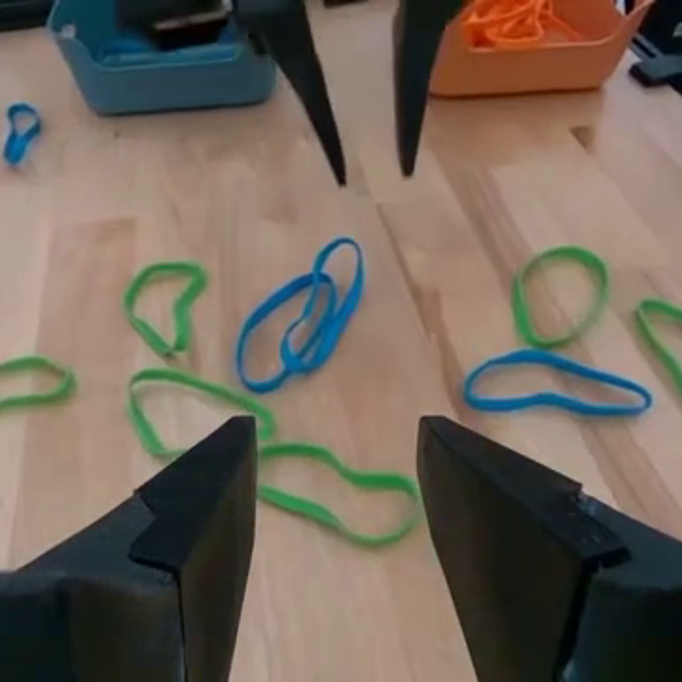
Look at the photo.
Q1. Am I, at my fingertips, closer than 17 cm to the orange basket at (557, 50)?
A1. No.

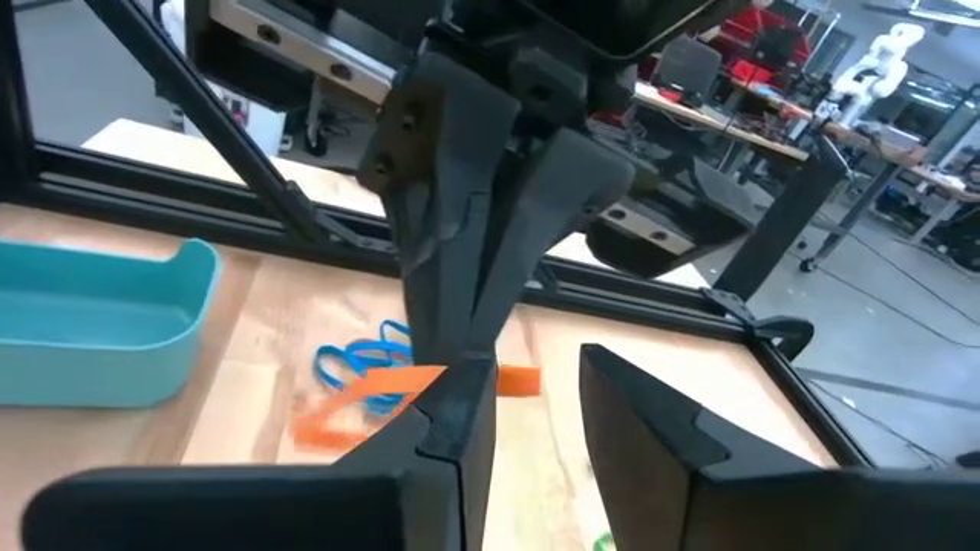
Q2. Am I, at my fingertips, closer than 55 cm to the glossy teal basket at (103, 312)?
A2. Yes.

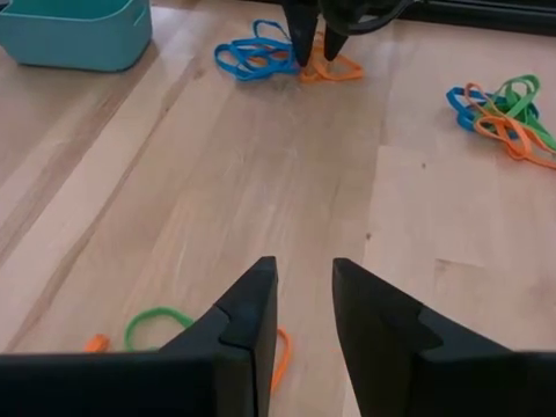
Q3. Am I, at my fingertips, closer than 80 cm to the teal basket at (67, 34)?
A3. Yes.

